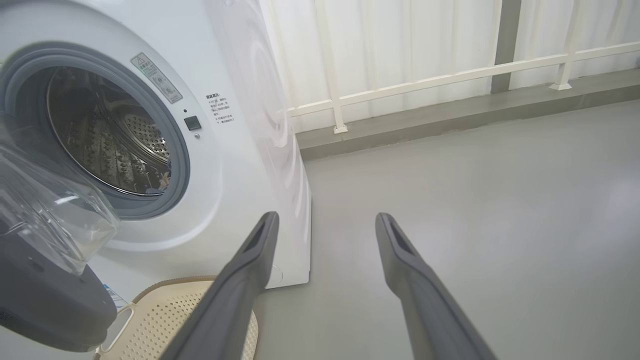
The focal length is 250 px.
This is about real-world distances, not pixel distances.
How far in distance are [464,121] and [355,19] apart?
653 millimetres

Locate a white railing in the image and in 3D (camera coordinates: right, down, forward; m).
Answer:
(450, 75), at (0.607, -0.471, 1.097)

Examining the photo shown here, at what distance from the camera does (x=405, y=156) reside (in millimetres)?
1014

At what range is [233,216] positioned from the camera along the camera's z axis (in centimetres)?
47.9

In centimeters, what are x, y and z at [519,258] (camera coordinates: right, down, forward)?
(44.9, 17.7, 52.4)

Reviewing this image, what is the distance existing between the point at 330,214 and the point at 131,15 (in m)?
0.670

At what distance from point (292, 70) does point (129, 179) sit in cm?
78.7

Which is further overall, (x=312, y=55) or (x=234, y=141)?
(x=312, y=55)

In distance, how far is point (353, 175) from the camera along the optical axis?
981 millimetres

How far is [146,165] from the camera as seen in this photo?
0.700 m

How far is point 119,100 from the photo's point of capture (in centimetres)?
64.1

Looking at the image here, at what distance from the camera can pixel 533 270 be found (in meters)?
0.494

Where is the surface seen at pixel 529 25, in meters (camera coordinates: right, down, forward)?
(0.926, -0.669, 1.006)

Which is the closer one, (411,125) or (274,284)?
(274,284)

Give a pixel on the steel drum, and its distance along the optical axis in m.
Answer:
(109, 140), 0.656 m

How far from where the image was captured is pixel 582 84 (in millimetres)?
1060

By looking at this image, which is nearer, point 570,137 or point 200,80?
point 200,80

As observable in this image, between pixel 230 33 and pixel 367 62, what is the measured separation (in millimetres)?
871

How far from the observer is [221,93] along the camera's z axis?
1.184ft
